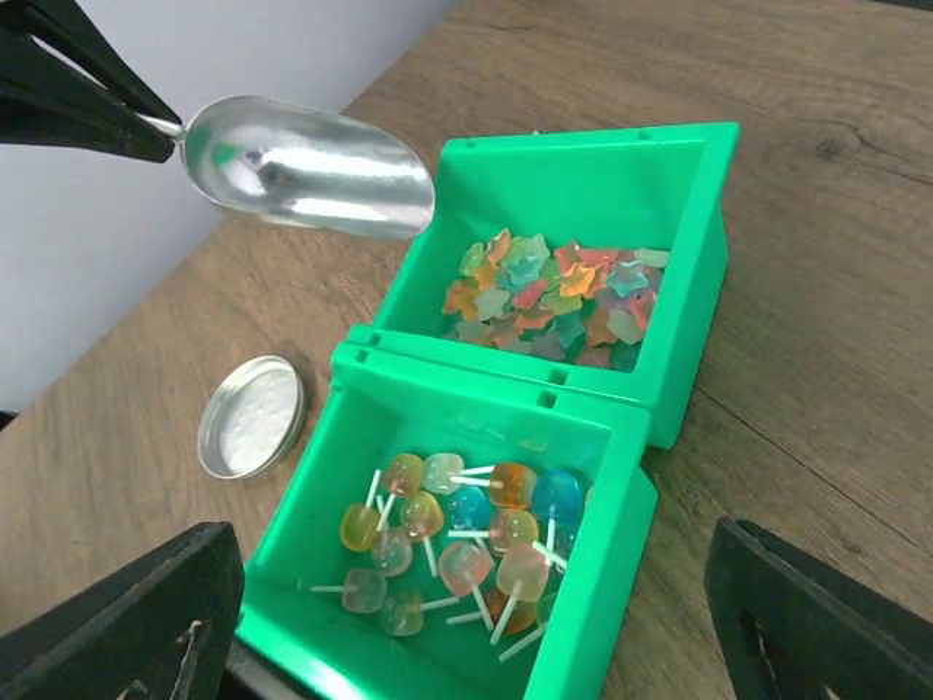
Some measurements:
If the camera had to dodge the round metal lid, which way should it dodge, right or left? right
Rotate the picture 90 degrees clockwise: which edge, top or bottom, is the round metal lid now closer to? top
